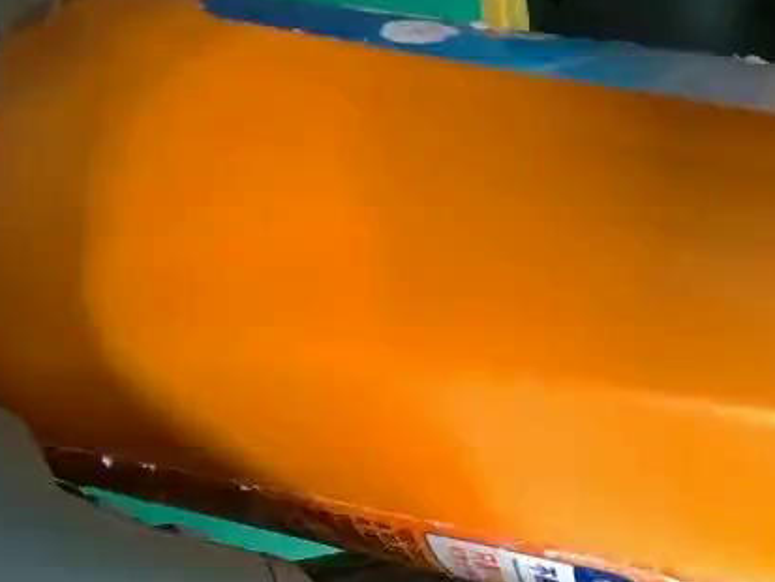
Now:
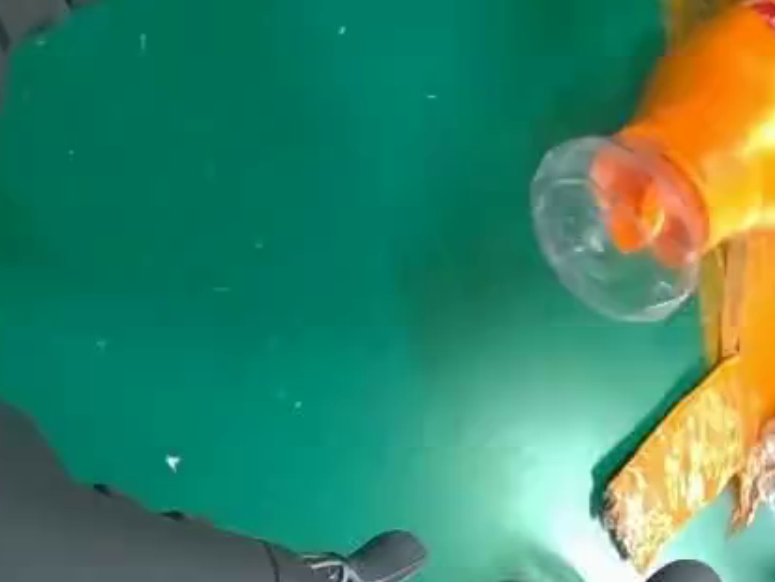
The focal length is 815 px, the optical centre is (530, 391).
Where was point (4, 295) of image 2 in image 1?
out of view
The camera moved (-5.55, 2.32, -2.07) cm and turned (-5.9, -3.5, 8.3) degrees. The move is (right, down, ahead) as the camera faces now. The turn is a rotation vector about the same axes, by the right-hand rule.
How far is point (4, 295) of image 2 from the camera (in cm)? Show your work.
Match in image 1: out of view, so can't triangulate
Depth ≈ 20.3 cm
